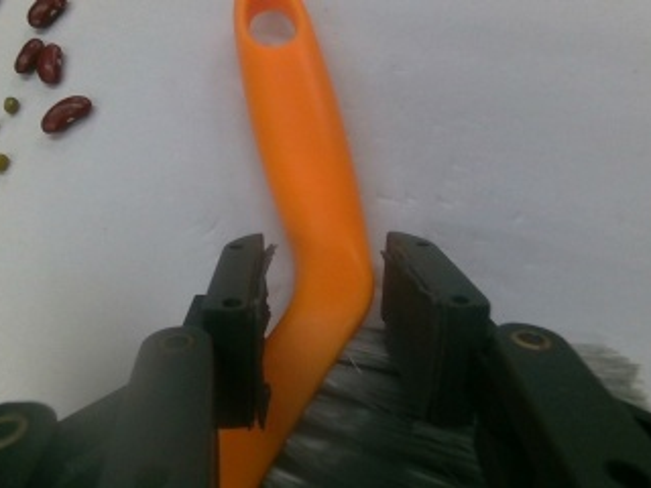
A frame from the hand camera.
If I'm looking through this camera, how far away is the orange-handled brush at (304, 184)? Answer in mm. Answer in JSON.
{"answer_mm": 97}
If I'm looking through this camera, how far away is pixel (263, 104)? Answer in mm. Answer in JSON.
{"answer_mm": 104}
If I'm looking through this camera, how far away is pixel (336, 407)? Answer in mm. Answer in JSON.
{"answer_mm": 110}
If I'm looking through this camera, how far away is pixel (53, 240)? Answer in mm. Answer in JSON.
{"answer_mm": 125}
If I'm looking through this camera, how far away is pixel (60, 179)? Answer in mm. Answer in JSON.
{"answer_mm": 131}
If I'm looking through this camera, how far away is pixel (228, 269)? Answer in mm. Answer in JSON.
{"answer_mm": 80}
